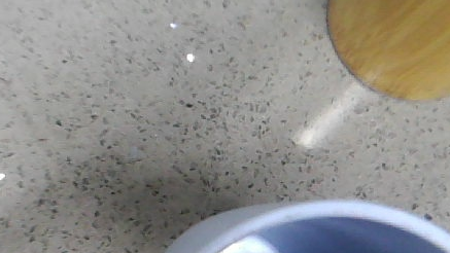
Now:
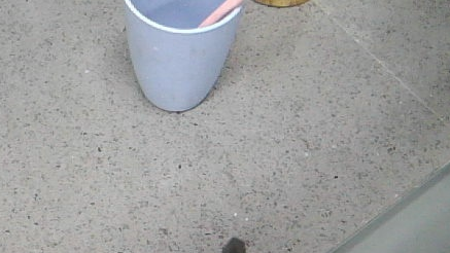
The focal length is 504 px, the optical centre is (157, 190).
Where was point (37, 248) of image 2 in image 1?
out of view
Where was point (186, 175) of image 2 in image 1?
out of view
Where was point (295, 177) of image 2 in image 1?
out of view
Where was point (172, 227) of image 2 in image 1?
out of view
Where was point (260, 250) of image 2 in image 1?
out of view
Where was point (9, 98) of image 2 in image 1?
out of view
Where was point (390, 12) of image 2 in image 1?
out of view
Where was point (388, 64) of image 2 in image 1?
out of view
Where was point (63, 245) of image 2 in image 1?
out of view
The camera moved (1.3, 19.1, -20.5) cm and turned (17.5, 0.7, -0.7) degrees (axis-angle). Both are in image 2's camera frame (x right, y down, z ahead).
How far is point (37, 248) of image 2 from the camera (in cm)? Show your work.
In image 1: out of view, so can't triangulate
Depth ≈ 34.9 cm
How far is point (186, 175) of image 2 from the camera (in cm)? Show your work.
In image 1: out of view, so can't triangulate
Depth ≈ 37.3 cm
